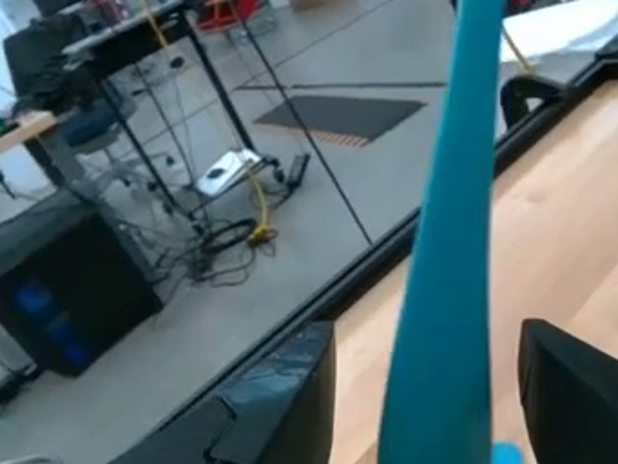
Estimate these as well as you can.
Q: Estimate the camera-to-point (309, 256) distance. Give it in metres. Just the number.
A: 2.37
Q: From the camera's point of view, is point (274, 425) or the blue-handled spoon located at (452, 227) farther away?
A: blue-handled spoon located at (452, 227)
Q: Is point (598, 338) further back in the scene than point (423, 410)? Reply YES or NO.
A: YES
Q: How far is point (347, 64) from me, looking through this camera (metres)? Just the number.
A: 4.56
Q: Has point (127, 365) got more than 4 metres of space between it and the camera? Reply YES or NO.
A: NO
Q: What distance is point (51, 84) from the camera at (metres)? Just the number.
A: 3.53
